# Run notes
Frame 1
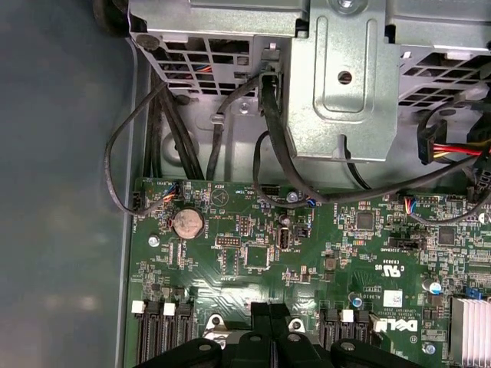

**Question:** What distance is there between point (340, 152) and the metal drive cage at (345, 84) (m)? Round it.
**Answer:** 0.03 meters.

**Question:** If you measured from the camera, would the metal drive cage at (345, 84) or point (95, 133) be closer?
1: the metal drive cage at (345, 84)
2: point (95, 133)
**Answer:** 1

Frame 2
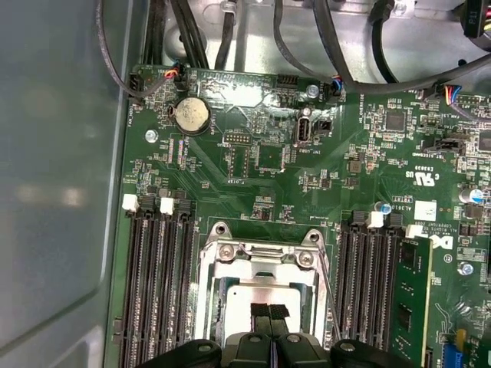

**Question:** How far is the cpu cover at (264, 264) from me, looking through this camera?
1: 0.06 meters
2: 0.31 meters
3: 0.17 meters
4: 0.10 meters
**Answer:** 3

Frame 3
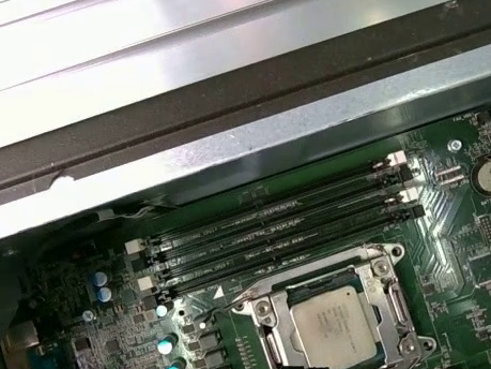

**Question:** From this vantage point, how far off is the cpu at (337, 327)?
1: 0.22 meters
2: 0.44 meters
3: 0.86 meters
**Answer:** 1

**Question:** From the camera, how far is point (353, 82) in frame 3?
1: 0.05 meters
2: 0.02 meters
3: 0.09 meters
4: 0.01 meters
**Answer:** 3

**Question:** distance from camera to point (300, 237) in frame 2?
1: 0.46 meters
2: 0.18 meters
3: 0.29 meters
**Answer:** 2

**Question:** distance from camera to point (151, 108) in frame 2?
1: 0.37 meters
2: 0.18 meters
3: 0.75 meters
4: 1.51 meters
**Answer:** 2

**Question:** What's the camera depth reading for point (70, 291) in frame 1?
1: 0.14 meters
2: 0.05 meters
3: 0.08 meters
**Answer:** 1

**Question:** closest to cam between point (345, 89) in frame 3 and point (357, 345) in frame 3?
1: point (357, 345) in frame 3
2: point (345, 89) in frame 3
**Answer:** 2

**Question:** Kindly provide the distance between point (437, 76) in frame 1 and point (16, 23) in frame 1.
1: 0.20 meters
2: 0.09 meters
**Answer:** 1

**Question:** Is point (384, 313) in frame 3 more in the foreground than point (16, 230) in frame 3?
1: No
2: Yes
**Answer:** 1

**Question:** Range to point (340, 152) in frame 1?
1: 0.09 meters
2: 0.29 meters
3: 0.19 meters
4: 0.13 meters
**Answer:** 4

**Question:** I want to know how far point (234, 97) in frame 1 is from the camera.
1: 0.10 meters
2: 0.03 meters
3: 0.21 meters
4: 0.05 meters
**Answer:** 3

